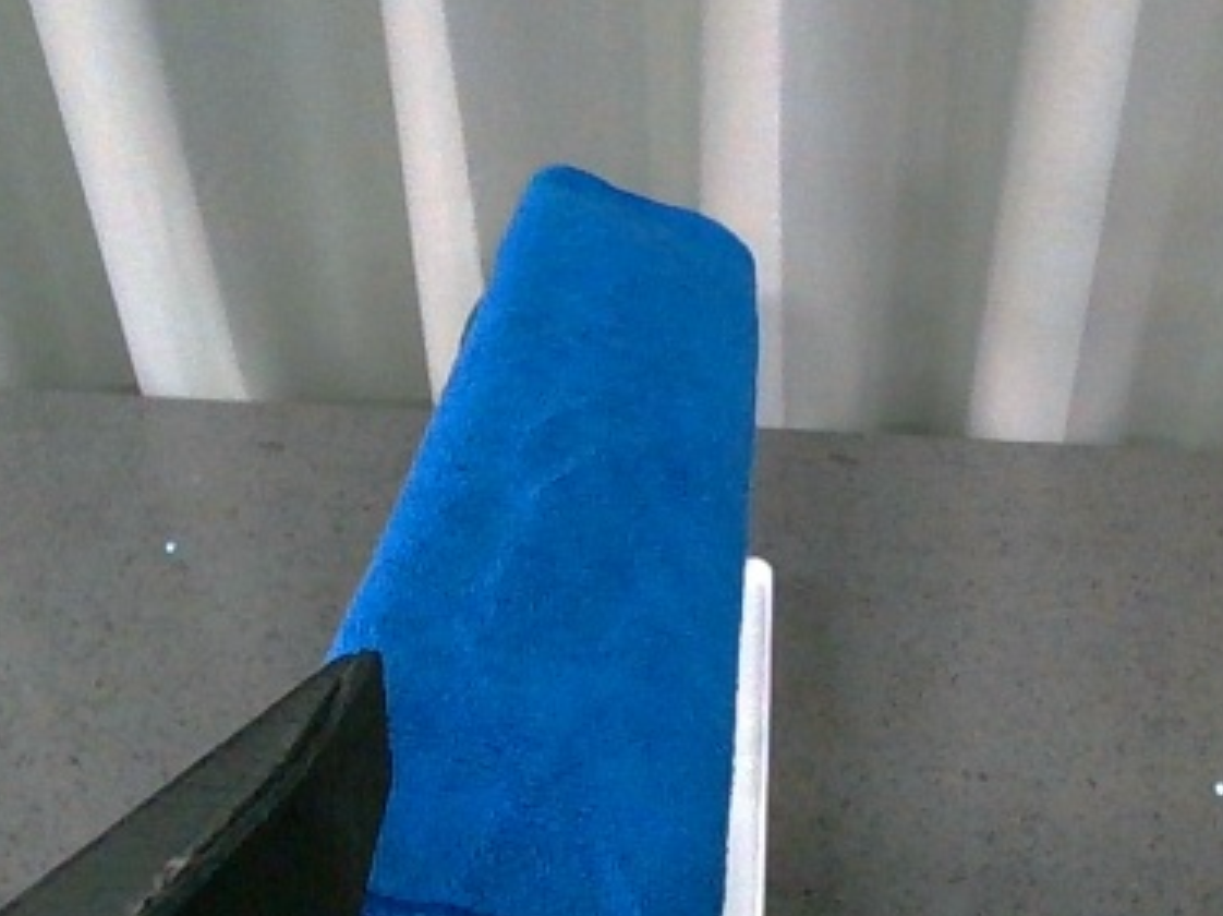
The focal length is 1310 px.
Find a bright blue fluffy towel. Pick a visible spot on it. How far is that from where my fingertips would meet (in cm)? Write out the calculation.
Where the fingertips would meet: at (904, 709), depth ≈ 10.2 cm
Bright blue fluffy towel: at (547, 603), depth ≈ 32.7 cm
Forward = object depth - fingertip depth = 32.7 - 10.2 = 22.5 cm
Right of the fingertips ≈ -7.0 cm
Down from the fingertips ≈ 2.1 cm
Straight-line distance = √(forward² + right² + down²) = √(22.5² + (-7.0)² + 2.1²) = 23.7 cm
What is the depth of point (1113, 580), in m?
0.58
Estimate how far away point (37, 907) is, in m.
0.07
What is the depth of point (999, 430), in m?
0.69
